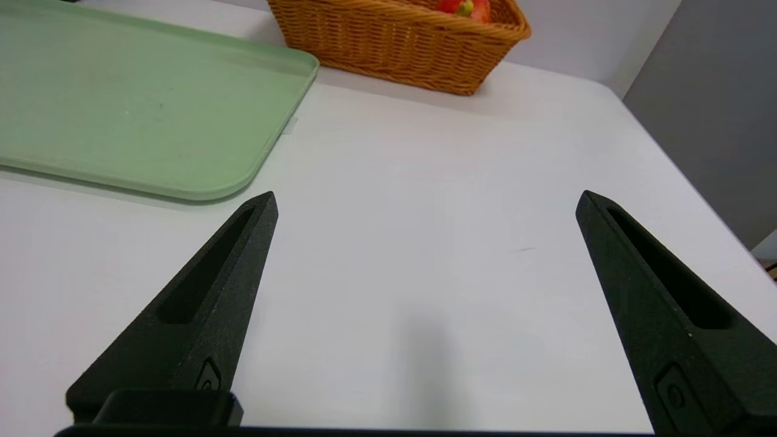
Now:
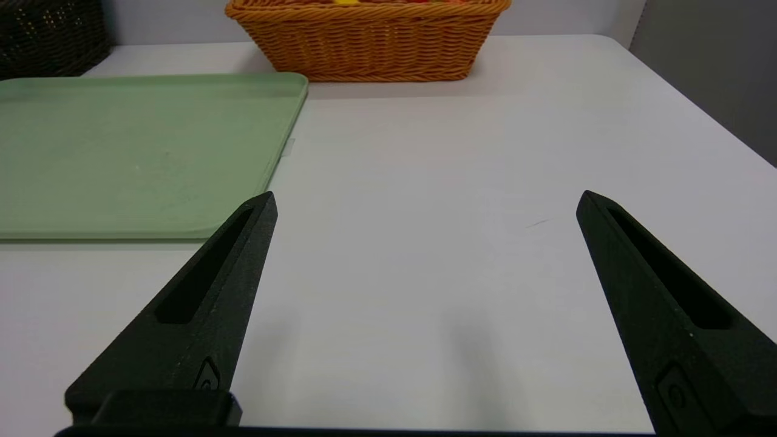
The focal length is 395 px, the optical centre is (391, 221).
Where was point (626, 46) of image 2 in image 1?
[621, 97]
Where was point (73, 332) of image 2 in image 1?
[39, 273]
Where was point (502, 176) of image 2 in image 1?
[495, 198]
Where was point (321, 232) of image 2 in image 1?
[313, 218]
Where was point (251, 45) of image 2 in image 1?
[267, 14]
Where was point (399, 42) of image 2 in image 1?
[417, 46]
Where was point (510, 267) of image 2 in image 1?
[492, 286]
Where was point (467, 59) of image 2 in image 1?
[478, 77]
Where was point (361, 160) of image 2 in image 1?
[361, 154]
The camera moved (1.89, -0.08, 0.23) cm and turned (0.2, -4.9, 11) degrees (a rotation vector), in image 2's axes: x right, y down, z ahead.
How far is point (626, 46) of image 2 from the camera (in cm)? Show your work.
In image 1: (621, 97)
Lens distortion: small
With the camera's turn undone = (621, 97) rotated by (-0.2, 4.9, -11) degrees = (638, 45)
Parallax in x = 638 - 626 = 12 px
Pixels from centre = 638 - 391 = 247 px
Depth = (focal length × move right - pixels from centre × move ahead) / parallax = (395 × 1.89 - 247 × 0.23) / 12 = (746.55 - 56.81) / 12 = 689.74 / 12 = 57.5 cm
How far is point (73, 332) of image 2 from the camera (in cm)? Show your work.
In image 1: (39, 273)
Lens distortion: small
With the camera's turn undone = (39, 273) rotated by (-0.2, 4.9, -11) degrees = (110, 330)
Parallax in x = 110 - 73 = 37 px
Pixels from centre = 110 - 391 = -281 px
Depth = (focal length × move right - pixels from centre × move ahead) / parallax = (395 × 1.89 - (-281) × 0.23) / 37 = (746.55 - (-64.63)) / 37 = 811.18 / 37 = 21.9 cm
